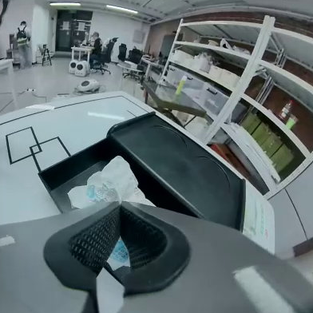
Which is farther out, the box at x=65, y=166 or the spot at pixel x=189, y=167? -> The spot at pixel x=189, y=167 is further away.
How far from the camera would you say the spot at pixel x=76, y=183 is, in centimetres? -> That's 16.6cm.
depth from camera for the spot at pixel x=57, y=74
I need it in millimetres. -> I'd estimate 2050mm.
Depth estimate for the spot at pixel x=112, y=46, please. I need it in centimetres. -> Its depth is about 280.8cm.
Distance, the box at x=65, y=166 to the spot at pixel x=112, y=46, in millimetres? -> roughly 4619mm
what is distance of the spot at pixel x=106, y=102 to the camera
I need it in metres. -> I'd say 0.383m.
